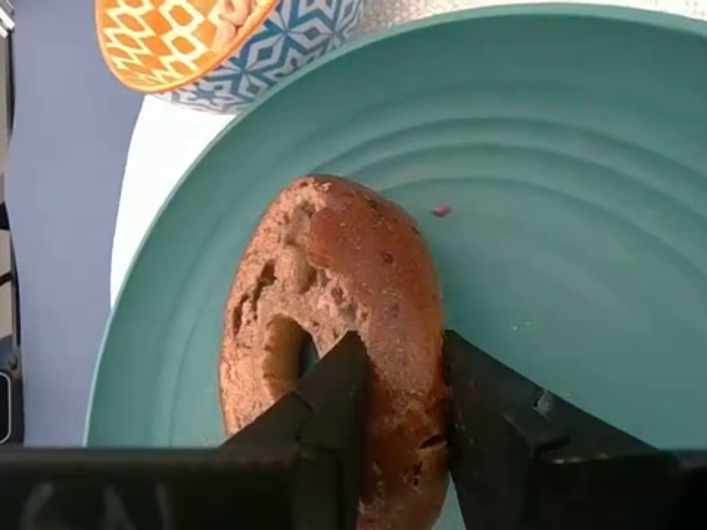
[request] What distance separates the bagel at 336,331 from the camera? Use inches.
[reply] 4.2 in
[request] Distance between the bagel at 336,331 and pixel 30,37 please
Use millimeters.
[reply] 401 mm
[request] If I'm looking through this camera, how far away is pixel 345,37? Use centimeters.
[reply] 15.0 cm
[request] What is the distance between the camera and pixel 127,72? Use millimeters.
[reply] 168 mm
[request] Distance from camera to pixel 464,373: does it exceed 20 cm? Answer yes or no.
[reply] no
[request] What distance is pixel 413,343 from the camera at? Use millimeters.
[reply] 93 mm
